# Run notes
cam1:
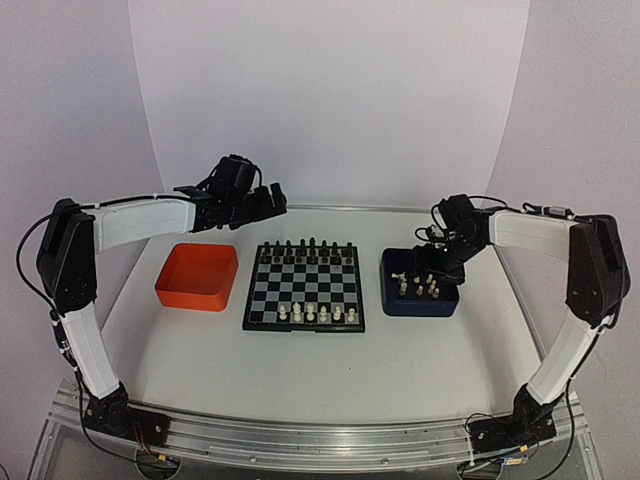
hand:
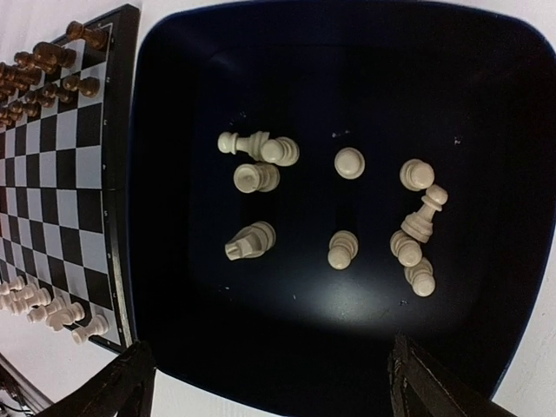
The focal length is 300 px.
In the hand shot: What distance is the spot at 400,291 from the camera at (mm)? 151 millimetres
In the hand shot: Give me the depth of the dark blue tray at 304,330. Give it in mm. 172 millimetres
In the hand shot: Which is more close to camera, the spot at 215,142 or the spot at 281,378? the spot at 281,378
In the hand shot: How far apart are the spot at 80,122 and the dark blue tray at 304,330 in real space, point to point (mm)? 220 millimetres
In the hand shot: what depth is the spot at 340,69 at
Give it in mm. 146 millimetres
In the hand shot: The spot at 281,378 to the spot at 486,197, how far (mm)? 147 millimetres
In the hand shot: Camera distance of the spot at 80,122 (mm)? 192 millimetres
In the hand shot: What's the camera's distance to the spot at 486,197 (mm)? 130 millimetres
